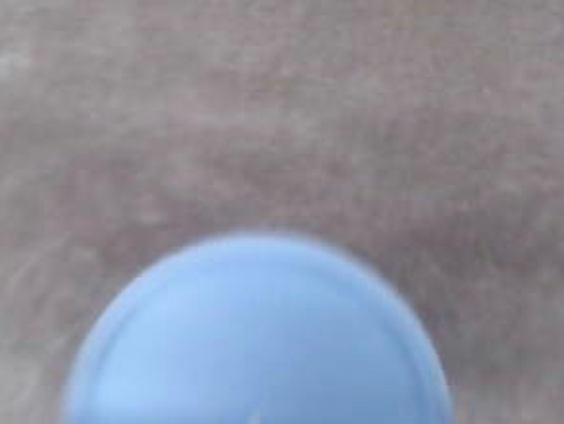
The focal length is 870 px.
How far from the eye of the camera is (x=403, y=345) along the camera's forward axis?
125 mm

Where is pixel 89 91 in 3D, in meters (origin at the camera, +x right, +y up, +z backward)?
(-0.057, 0.036, -0.256)

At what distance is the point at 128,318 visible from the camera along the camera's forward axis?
0.418 ft

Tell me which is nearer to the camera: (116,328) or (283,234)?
(116,328)

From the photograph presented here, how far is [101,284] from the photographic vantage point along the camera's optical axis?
0.787ft

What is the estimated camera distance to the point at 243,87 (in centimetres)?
25.5

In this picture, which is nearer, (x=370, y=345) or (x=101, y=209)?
(x=370, y=345)

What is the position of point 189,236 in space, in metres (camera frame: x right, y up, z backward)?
(-0.026, -0.007, -0.243)

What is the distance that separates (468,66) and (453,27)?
0.01 meters

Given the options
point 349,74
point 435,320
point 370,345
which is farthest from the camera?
point 349,74

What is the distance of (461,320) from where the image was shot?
235 mm

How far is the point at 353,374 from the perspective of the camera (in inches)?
4.89

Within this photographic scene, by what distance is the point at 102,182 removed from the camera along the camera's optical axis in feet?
0.81

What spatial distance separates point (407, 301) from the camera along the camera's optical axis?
0.776 ft

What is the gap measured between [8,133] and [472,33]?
0.451 feet

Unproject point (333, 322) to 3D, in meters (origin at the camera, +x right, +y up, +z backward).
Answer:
(0.008, -0.016, -0.126)

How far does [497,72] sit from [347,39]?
0.142 ft

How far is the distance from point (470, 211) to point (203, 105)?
81mm

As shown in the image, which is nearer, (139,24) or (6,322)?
(6,322)

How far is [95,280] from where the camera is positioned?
0.788 ft

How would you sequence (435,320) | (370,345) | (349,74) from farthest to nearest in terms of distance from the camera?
(349,74) → (435,320) → (370,345)

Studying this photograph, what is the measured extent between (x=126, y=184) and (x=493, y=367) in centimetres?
11.2
